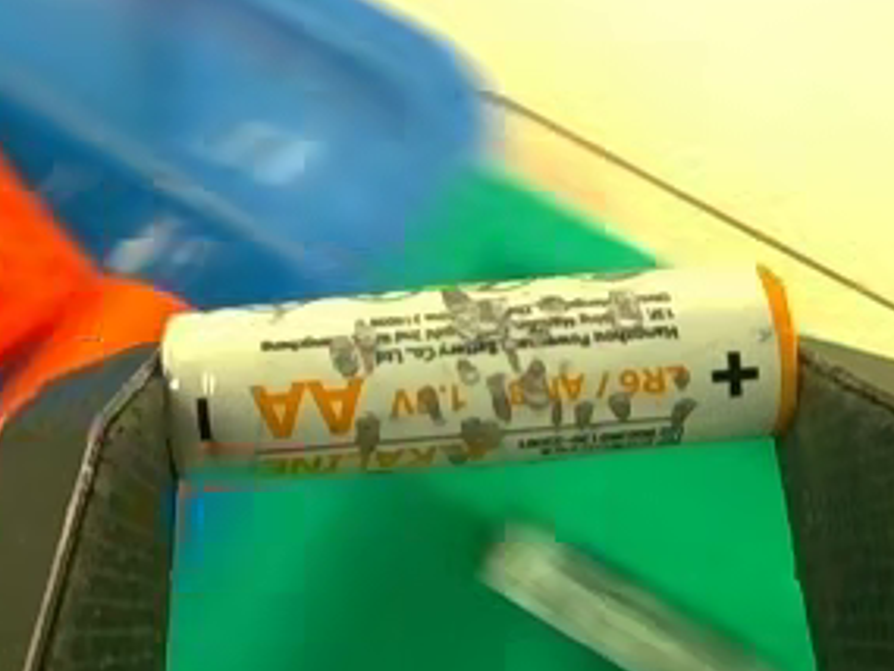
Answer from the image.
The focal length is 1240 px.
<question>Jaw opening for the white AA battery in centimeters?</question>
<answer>about 1.3 centimeters</answer>
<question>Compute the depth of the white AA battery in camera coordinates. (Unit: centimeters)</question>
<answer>about 9.3 centimeters</answer>
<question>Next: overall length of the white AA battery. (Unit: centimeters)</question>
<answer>about 4.7 centimeters</answer>
